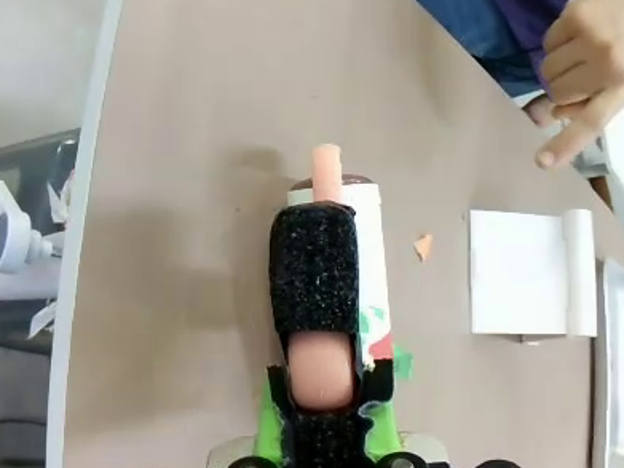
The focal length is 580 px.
The depth of the point at (618, 203) is 346 cm.
Of the two, the point at (331, 388) and the point at (193, 182), the one nearest the camera is the point at (331, 388).
The lint roller at pixel (319, 286) appears at a camera distance of 11 cm.
